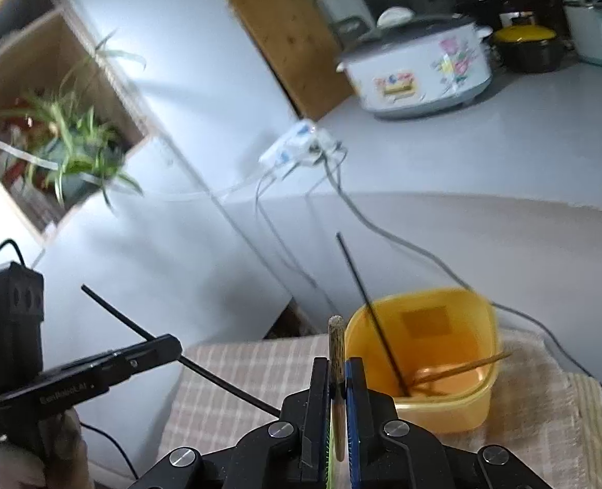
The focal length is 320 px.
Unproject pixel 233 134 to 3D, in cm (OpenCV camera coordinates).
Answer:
(-14.7, -23.6, 64.6)

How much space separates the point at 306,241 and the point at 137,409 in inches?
19.24

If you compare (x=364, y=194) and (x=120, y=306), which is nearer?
(x=364, y=194)

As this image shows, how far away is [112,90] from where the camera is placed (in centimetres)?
47.2

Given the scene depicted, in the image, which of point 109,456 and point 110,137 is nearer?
point 110,137

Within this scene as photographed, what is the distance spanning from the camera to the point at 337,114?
2.387ft

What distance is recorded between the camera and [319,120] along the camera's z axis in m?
0.761

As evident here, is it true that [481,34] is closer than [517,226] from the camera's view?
No

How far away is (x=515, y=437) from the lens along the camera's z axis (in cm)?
22.9

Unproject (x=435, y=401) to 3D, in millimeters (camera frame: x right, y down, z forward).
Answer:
(99, 116, 202)

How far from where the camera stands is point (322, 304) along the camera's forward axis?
72.8cm

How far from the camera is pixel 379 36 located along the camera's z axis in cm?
43.0

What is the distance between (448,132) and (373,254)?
213 millimetres

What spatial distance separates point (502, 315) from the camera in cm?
34.9

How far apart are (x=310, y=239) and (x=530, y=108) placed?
0.420m

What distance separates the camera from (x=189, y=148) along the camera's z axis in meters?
0.586

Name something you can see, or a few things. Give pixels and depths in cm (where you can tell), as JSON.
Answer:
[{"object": "brown wooden chopstick", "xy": [335, 348], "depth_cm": 11.4}, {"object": "yellow tub", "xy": [448, 413]}, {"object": "power strip", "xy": [297, 147], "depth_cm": 51.2}, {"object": "potted plant", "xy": [78, 147], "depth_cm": 31.1}, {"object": "leaning black chopstick", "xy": [369, 303]}, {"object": "flowered rice cooker", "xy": [422, 74], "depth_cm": 40.9}]

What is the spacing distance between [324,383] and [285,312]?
73.8cm
